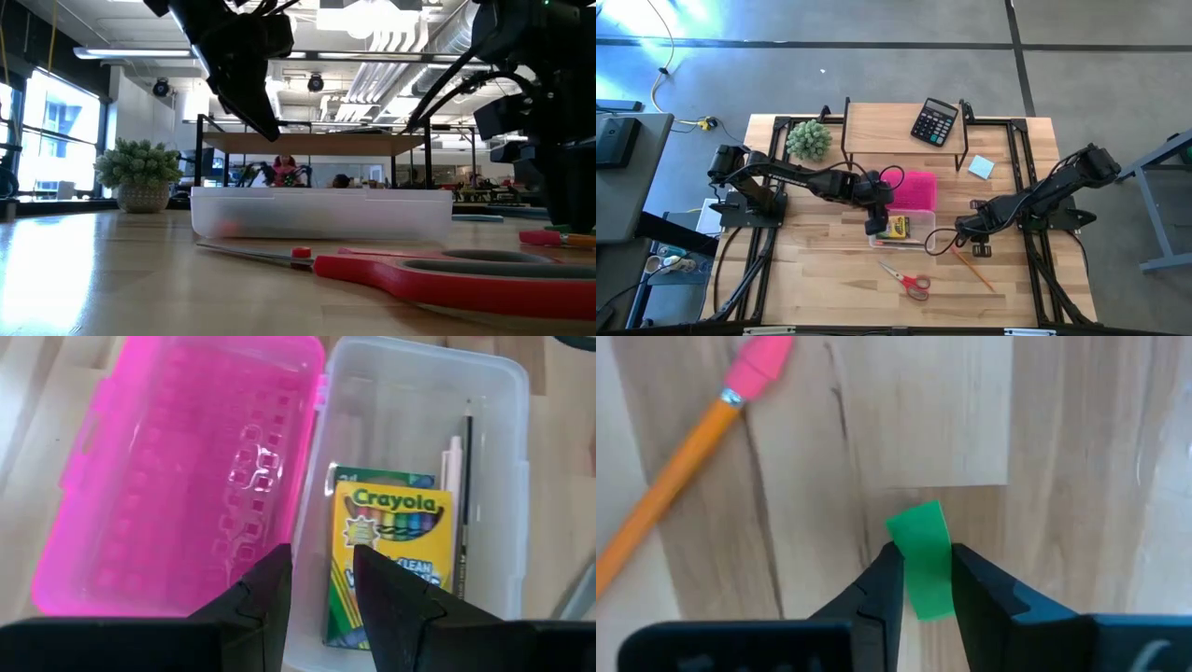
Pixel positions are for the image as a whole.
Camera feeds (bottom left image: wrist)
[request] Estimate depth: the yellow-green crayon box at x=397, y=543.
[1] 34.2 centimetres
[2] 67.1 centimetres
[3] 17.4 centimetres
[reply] [3]
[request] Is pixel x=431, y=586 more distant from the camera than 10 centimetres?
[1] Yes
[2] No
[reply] [2]
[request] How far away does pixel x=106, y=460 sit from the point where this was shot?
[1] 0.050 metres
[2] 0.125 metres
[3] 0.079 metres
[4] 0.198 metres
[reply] [4]
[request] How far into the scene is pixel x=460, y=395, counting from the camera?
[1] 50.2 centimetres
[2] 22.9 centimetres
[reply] [2]
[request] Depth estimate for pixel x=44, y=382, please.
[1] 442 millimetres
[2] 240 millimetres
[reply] [2]
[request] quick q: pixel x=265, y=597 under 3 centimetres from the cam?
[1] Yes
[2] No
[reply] [2]
